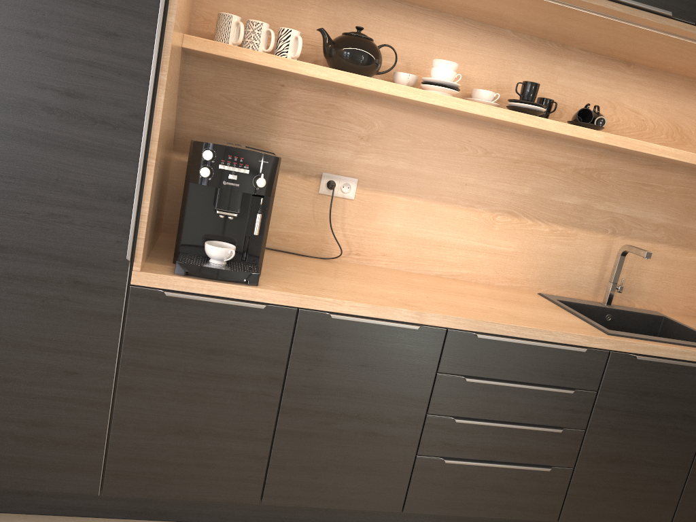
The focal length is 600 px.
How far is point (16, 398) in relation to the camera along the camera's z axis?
1759mm

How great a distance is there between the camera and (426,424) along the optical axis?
80.6 inches

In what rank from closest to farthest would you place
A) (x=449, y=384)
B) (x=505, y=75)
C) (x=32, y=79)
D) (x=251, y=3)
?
(x=32, y=79), (x=449, y=384), (x=251, y=3), (x=505, y=75)

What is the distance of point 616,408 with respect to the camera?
2.18 metres

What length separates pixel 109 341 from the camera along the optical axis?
1772 mm

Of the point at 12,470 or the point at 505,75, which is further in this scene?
the point at 505,75

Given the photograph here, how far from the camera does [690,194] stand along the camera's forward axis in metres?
2.72

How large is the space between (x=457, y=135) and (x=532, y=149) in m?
0.34

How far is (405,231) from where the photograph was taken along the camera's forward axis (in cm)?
250

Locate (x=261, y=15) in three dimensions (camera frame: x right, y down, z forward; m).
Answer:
(-0.32, -0.89, 2.19)

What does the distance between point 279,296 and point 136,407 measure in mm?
549

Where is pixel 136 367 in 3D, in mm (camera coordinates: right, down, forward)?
(-634, 318, 1805)

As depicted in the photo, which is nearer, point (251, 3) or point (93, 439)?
point (93, 439)

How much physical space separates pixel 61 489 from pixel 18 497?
0.16 m

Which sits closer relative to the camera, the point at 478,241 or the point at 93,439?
the point at 93,439

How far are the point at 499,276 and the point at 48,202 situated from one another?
1.79 metres

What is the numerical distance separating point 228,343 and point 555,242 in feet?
5.06

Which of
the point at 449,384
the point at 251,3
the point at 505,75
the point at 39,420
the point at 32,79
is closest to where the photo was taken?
the point at 32,79

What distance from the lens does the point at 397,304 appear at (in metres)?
1.97

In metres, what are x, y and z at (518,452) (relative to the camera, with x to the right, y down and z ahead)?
(0.61, 0.68, 2.15)

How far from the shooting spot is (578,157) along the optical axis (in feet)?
8.42

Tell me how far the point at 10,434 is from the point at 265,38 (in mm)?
1487

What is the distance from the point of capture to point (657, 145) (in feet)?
7.68
